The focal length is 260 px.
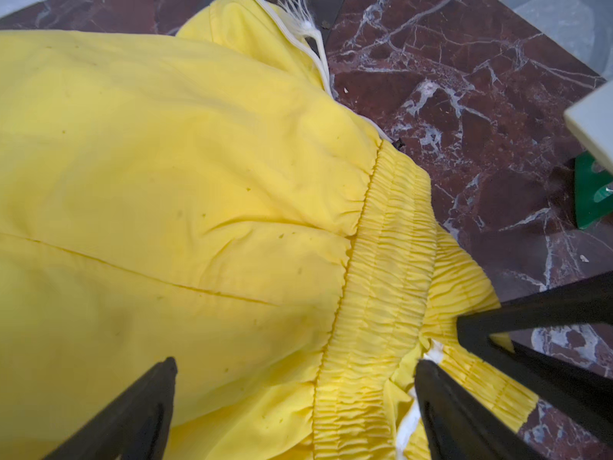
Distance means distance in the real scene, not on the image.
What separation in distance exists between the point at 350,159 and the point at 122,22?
0.939ft

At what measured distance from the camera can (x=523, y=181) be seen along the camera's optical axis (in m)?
0.25

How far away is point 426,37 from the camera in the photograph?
0.30m

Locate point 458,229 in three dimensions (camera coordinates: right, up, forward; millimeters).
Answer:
(130, 0, 229)

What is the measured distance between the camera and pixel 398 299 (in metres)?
0.15

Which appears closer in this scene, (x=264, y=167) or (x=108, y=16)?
(x=264, y=167)

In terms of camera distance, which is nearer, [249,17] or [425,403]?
[425,403]

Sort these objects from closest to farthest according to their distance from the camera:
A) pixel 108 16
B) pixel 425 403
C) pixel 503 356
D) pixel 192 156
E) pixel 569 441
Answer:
pixel 425 403
pixel 503 356
pixel 192 156
pixel 569 441
pixel 108 16

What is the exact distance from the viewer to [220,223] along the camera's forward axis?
6.25 inches

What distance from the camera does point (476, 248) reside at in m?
0.23

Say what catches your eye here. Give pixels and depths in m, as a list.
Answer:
- waistband (384, 258): 0.154 m

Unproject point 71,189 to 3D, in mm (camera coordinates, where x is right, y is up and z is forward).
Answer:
(-150, 24, 155)

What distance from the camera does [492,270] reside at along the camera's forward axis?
22.1 cm

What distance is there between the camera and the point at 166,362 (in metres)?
0.09

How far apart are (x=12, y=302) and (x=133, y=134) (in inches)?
4.53

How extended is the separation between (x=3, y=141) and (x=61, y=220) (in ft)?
0.23

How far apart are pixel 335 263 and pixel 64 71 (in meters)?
0.23

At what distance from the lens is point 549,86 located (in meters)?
0.29
